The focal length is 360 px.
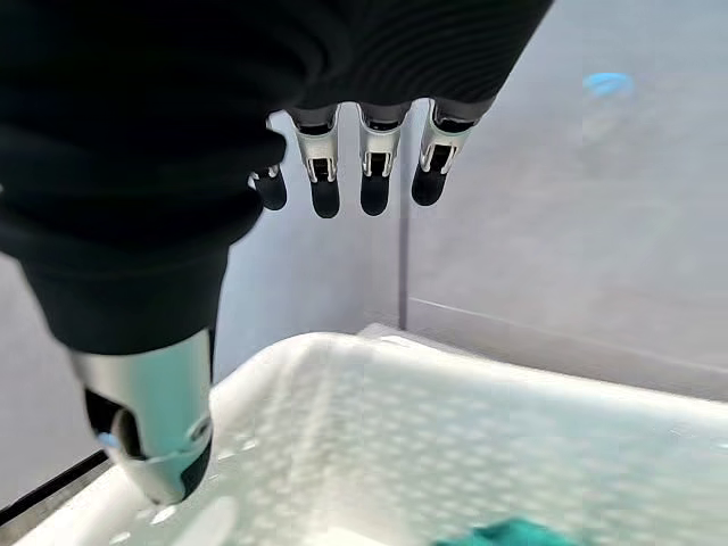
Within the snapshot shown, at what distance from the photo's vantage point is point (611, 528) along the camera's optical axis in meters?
0.199

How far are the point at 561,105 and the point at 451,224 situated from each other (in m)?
0.165

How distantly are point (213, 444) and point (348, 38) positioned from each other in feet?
0.651

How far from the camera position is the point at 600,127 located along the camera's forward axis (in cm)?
35.4

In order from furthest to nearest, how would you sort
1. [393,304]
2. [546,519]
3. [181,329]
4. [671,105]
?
[393,304] > [671,105] > [546,519] > [181,329]

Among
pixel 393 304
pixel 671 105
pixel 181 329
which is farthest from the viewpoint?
pixel 393 304

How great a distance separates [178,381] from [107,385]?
0.011m

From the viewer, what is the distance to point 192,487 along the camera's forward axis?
8.5 cm

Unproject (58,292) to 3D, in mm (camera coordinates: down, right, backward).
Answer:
(0, -41, -51)

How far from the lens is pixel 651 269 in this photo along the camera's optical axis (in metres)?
0.358

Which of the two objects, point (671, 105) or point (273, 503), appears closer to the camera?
point (273, 503)

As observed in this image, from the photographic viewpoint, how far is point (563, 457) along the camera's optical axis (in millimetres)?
204

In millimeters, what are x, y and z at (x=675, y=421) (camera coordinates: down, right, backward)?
(67, 168, -183)

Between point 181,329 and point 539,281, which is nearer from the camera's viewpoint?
point 181,329

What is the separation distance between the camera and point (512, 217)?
1.375ft

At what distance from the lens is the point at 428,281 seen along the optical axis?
499 mm

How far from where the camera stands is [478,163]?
0.426 metres

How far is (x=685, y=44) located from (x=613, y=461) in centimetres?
35.7

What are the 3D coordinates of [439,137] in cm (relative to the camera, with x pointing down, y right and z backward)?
(-6.0, 3.6, -13.9)

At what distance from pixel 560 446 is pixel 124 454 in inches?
8.61

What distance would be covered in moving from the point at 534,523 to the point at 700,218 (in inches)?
12.53

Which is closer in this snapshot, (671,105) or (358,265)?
(671,105)

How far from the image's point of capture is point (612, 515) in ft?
0.650
